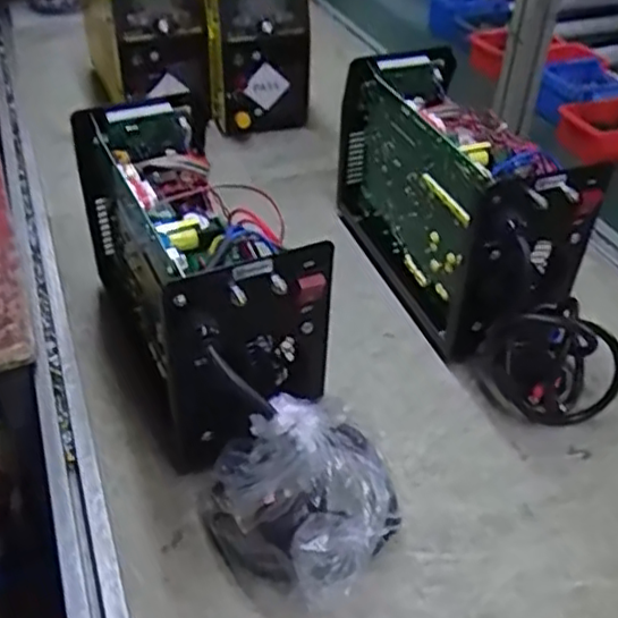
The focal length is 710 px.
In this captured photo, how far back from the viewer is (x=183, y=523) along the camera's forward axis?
57.1cm

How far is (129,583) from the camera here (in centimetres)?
53.3

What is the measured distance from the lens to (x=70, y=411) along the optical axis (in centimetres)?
65.6

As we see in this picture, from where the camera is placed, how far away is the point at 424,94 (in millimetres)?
801

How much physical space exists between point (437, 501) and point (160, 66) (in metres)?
0.72

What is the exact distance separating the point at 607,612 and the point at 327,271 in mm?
317

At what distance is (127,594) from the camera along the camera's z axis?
526mm

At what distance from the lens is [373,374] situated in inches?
27.40

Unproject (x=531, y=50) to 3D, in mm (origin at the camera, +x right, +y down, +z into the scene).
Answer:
(289, -336, 914)

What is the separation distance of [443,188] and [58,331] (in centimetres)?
41.5

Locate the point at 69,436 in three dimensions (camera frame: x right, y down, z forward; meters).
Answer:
(-0.213, 0.113, 0.640)

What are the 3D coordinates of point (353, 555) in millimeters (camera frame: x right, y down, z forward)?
(31, 170, 498)

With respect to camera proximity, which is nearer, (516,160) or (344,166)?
(516,160)

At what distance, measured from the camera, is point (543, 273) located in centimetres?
67.4

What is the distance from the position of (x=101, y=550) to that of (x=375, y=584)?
209 mm

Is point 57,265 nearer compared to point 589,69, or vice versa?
point 57,265

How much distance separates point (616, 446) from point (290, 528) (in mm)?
319

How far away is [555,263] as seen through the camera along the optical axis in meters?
0.67

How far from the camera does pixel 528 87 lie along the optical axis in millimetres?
945

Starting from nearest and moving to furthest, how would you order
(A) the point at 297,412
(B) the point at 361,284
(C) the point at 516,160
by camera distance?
(A) the point at 297,412 < (C) the point at 516,160 < (B) the point at 361,284

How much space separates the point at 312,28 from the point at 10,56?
2.150 feet

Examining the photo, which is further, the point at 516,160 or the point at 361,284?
the point at 361,284

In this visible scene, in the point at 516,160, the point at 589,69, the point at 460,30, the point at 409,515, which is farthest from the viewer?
the point at 460,30
